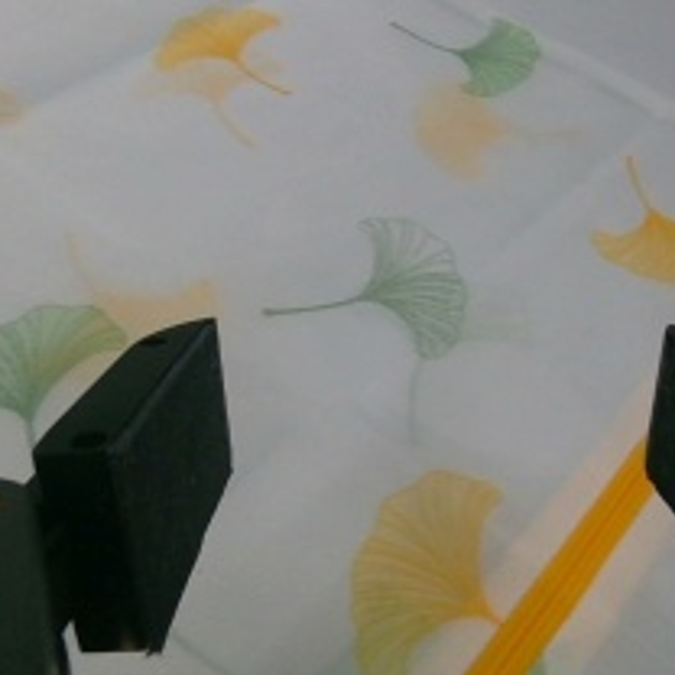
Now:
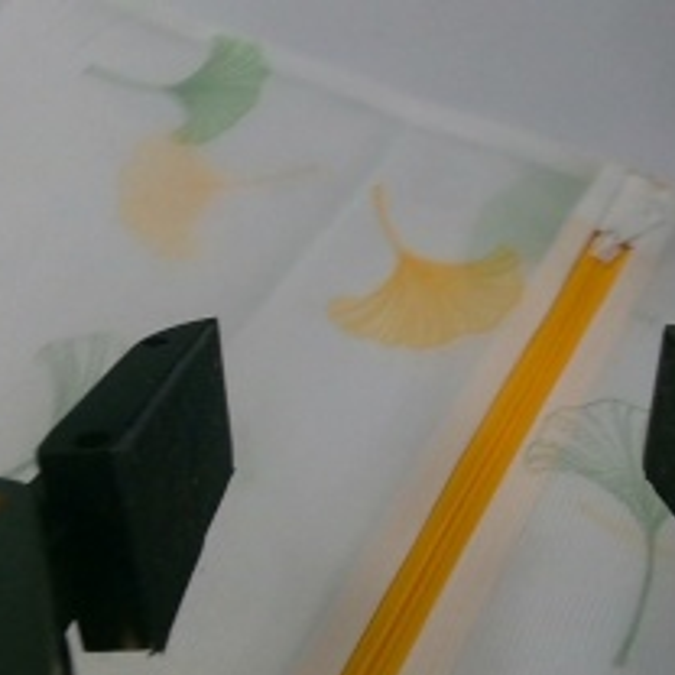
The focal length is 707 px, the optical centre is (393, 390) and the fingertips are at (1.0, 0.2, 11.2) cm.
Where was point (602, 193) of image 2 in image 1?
out of view
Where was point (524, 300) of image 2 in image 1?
out of view
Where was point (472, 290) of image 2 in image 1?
out of view
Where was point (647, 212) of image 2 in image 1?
out of view
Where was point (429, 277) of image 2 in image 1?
[672, 232]
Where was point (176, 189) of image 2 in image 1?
[464, 127]
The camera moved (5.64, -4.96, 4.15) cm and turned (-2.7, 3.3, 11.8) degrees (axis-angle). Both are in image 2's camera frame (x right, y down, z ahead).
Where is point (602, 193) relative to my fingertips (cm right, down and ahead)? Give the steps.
In image 1: out of view, so can't triangulate
Estimated depth ≈ 21.2 cm
Right of the camera = (x − centre x) × depth ÷ focal length = (602 − 393) × 21.2 ÷ 707 = 6.3 cm
Down from the camera = (y − centre y) × depth ÷ focal length = (193 − 390) × 21.2 ÷ 707 = -5.9 cm
Offset = (right, down, depth) − fingertips = (6.3, -5.9, 21.2) − (1.0, 0.2, 11.2) = (5.3, -6.1, 10.0) cm
If I closed now, would that point be between the fingertips? no
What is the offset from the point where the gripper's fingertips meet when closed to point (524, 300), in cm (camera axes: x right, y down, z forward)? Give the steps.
In image 1: out of view, so can't triangulate
Estimated depth ≈ 19.3 cm
Right of the camera = (x − centre x) × depth ÷ focal length = (524 − 393) × 19.3 ÷ 707 = 3.6 cm
Down from the camera = (y − centre y) × depth ÷ focal length = (300 − 390) × 19.3 ÷ 707 = -2.5 cm
Offset = (right, down, depth) − fingertips = (3.6, -2.5, 19.3) − (1.0, 0.2, 11.2) = (2.6, -2.7, 8.1) cm
If I closed now, would that point be between the fingertips? no
